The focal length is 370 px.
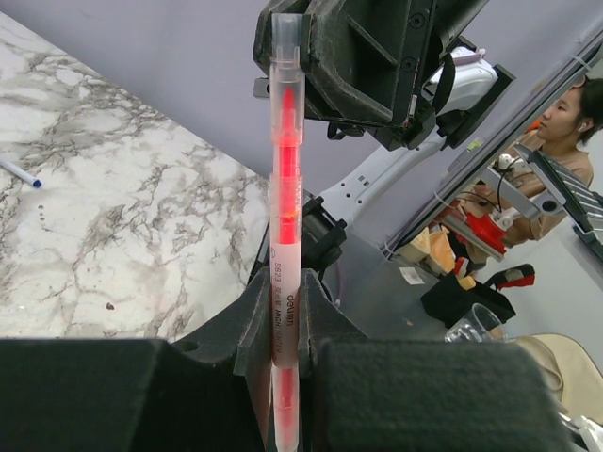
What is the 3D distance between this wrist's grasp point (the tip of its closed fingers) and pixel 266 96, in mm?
94

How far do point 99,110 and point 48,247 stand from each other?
12.89 inches

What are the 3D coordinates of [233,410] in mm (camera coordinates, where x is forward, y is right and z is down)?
(66, -13, 32)

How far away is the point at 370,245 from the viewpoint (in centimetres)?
86.7

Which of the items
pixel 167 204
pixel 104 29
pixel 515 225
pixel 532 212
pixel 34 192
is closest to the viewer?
pixel 34 192

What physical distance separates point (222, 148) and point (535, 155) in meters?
0.595

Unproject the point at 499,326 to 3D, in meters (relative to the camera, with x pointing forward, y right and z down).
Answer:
(0.749, 0.399, 0.196)

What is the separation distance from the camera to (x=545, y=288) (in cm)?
243.9

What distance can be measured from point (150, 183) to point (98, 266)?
0.192 metres

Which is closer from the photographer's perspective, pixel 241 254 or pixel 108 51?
pixel 241 254

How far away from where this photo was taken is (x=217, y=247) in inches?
22.41

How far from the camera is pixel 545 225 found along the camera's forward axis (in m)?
1.427

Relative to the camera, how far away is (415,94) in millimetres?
168

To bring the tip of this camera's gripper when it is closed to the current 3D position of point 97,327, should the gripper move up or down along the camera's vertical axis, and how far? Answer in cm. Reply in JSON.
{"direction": "down", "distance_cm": 8.2}

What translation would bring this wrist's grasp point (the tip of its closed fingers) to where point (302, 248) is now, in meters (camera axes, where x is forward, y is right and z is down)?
(0.361, 0.004, 0.005)

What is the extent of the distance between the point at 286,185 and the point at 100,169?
0.527 metres

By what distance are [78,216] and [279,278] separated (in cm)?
44.3

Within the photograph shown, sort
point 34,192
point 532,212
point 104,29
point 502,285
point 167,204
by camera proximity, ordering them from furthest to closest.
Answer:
point 502,285 → point 532,212 → point 104,29 → point 167,204 → point 34,192

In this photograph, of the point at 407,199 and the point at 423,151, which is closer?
the point at 423,151

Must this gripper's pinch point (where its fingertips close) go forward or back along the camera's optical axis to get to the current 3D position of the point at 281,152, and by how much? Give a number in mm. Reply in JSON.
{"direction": "back", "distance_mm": 43}

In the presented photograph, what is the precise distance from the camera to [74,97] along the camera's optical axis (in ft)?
2.038

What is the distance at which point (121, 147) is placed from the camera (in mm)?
601

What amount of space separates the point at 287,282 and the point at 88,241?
41.7 centimetres

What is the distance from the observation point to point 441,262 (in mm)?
971

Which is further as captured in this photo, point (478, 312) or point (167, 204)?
point (478, 312)

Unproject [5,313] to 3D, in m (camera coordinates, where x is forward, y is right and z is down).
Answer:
(0.342, -0.281, 0.077)

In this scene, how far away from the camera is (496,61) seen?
66.0 cm
